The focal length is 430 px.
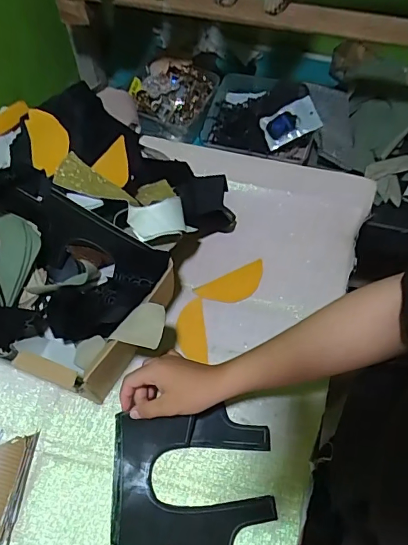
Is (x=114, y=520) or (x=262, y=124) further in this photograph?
(x=262, y=124)

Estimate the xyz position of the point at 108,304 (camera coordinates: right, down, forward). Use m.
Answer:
(-0.115, 0.042, 0.525)

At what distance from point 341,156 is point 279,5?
0.284 metres

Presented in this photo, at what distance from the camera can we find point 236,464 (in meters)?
0.490

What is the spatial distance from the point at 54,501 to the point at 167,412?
0.176 meters

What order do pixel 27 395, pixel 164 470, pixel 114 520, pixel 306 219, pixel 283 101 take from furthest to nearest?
pixel 283 101, pixel 306 219, pixel 27 395, pixel 164 470, pixel 114 520

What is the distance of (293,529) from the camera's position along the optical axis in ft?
1.472

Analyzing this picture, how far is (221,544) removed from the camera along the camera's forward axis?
0.429m

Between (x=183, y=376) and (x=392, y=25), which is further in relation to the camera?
(x=392, y=25)

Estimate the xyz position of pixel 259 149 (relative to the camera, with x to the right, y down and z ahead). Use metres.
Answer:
(0.099, -0.209, 0.848)

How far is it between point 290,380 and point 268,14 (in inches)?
21.29

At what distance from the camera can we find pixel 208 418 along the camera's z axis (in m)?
0.505

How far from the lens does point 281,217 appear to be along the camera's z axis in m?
0.679

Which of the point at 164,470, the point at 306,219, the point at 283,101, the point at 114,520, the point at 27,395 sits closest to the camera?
the point at 114,520

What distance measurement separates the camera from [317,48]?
3.504 feet

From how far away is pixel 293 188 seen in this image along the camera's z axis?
2.300ft

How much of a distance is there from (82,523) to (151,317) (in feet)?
0.822

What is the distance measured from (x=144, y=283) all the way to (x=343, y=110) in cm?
58.9

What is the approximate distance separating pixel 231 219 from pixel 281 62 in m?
0.590

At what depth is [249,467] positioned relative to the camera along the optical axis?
0.488m

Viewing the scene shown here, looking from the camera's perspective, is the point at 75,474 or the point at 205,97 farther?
the point at 205,97

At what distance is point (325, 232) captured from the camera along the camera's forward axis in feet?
2.222

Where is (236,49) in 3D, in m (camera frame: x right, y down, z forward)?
(0.069, -0.470, 1.077)
